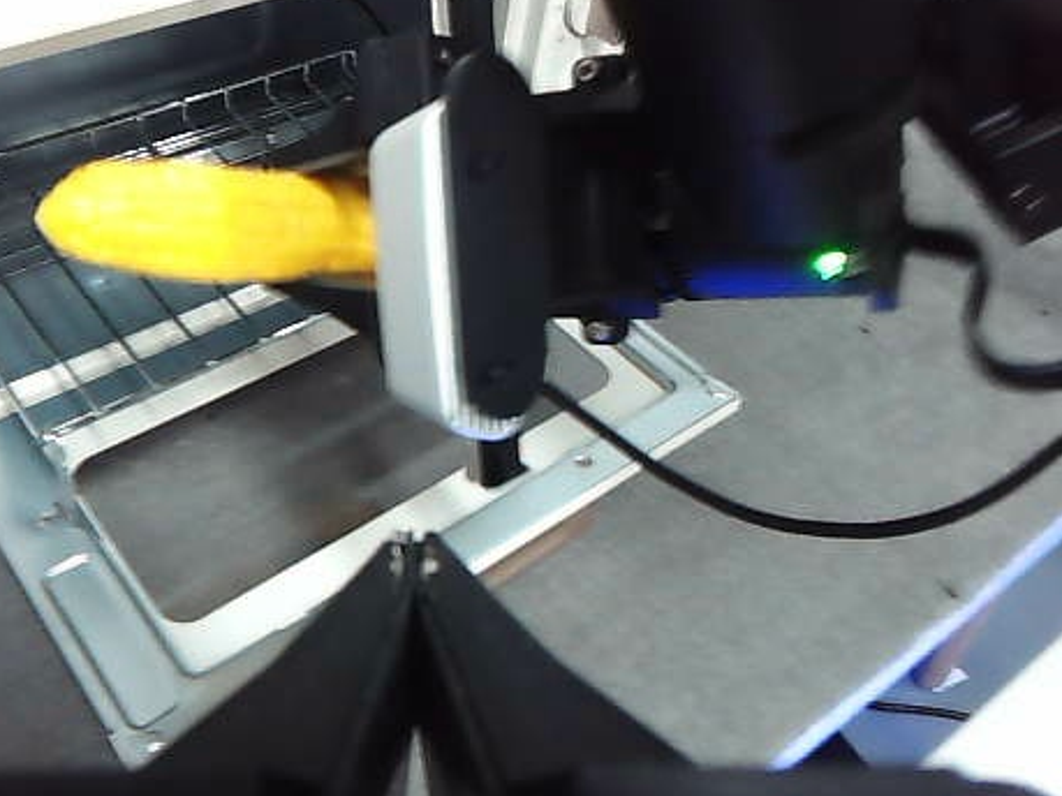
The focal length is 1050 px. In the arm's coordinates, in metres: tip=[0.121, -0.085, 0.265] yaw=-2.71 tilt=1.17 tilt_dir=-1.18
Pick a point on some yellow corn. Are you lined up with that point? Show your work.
Yellow corn: pixel (181, 220)
Where the gripper would land if lowered vertically: below the image
Offset right in the image ≈ -0.053 m
Offset up in the image ≈ 0.139 m
Image right, in the arm's axes = (cos(yaw), sin(yaw)) = (cos(-2.71), sin(-2.71)) = (-0.908, -0.418)
Image up, in the arm's axes = (-sin(yaw), cos(yaw)) = (0.418, -0.908)
Move = offset right · image right + offset up · image up = -0.053 · (-0.908, -0.418) + 0.139 · (0.418, -0.908) = (0.106, -0.104) m
Target = tip + move = (0.121, -0.085) + (0.106, -0.104) = (0.227, -0.189) m
Length of the move = √(0.106² + (-0.104)²) = 0.148 m
Lined up (within 0.02 m)? 0.148 ≥ 0.02, so no
